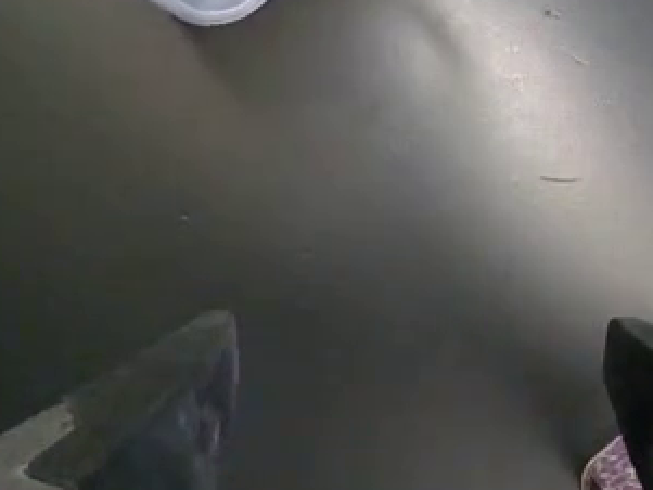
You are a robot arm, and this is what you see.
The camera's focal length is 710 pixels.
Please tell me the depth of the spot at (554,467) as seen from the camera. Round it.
The camera is 9 in from the spot at (554,467).
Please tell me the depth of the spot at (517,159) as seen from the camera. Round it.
The camera is 9 in from the spot at (517,159).
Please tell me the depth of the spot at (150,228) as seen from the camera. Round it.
The camera is 9 in from the spot at (150,228).
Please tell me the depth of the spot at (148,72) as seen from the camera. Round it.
The camera is 10 in from the spot at (148,72).
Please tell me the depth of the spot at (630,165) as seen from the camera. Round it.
The camera is 8 in from the spot at (630,165).
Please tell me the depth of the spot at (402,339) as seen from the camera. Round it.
The camera is 9 in from the spot at (402,339).
